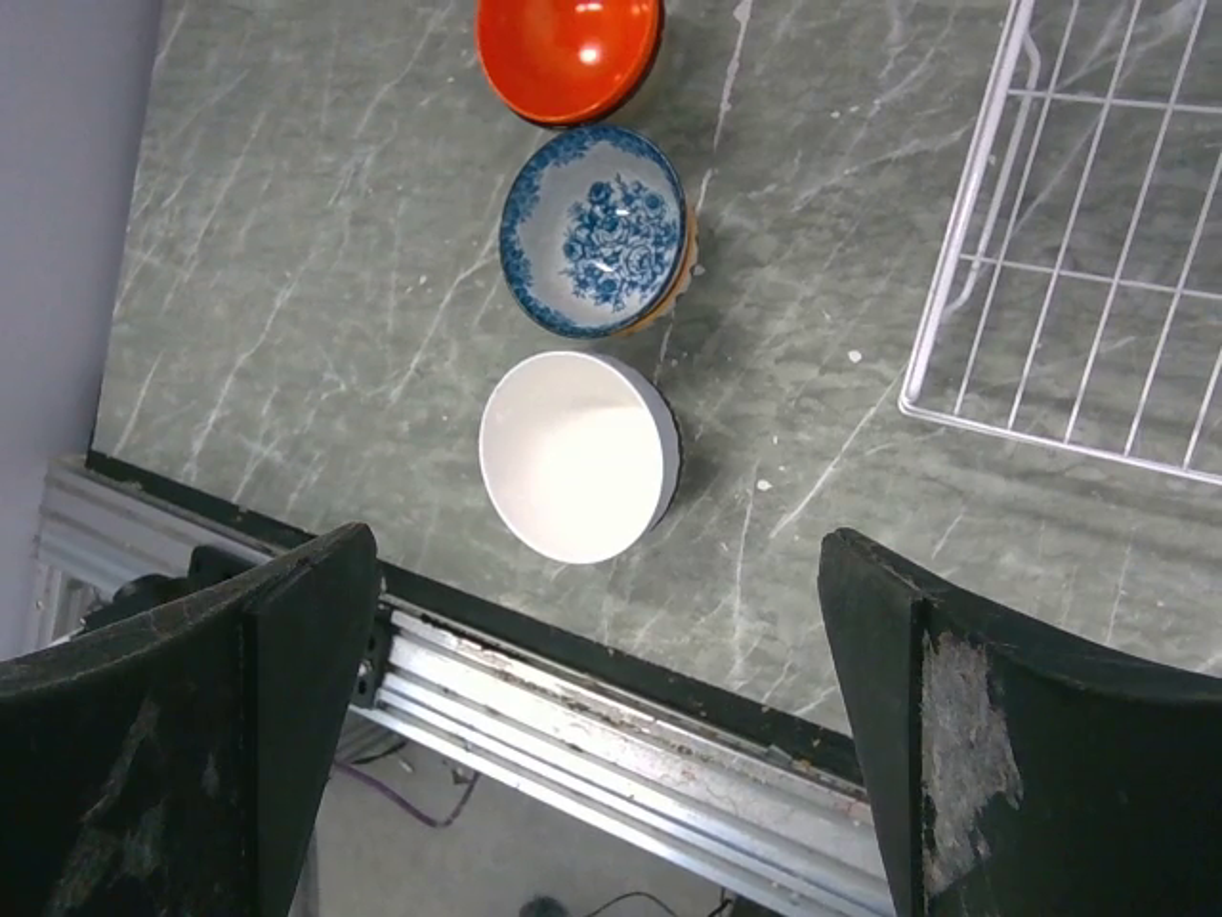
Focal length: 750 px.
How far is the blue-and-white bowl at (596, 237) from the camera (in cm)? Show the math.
Actual size ≈ 11.3 cm
Opposite edges: (501, 256), (685, 206)
Size in pixels = √((685 − 501)² + (256 − 206)²) = 191 px
Distance from the camera = focal length × actual size / size in pixels = 750 × 11.3 / 191 = 44.4 cm
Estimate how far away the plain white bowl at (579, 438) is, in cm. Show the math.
Actual size ≈ 11.5 cm
Opposite edges: (579, 354), (579, 562)
Size in pixels = 562 − 354 = 208 px
Distance from the camera = focal length × actual size / size in pixels = 750 × 11.5 / 208 = 41.5 cm
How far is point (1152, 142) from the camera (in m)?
0.39
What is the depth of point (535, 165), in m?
0.44
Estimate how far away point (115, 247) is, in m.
0.66
